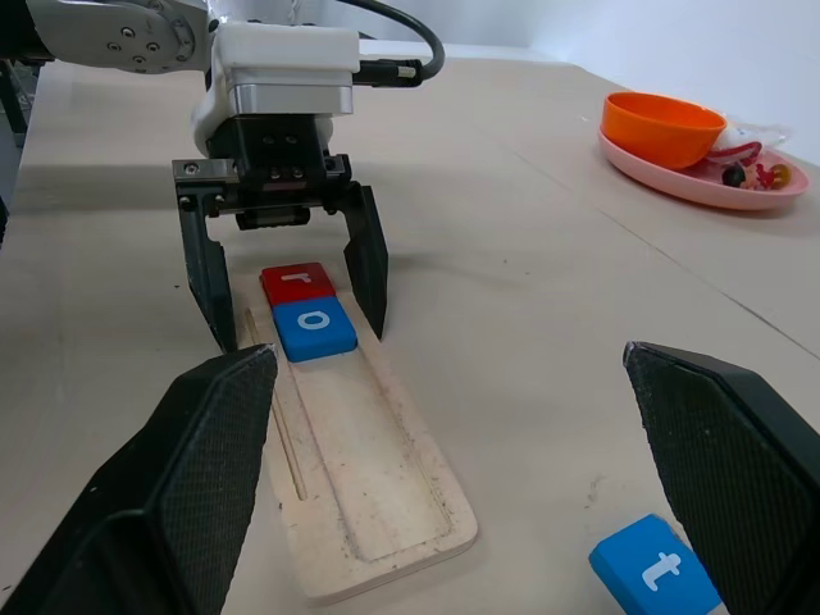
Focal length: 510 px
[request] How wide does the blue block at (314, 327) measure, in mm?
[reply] 32mm or so.
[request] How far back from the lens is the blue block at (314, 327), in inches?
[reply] 8.9in from the camera.
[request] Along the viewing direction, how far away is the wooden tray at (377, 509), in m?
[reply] Around 0.169m.
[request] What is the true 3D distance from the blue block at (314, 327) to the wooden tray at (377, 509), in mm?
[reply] Around 88mm, point to point.
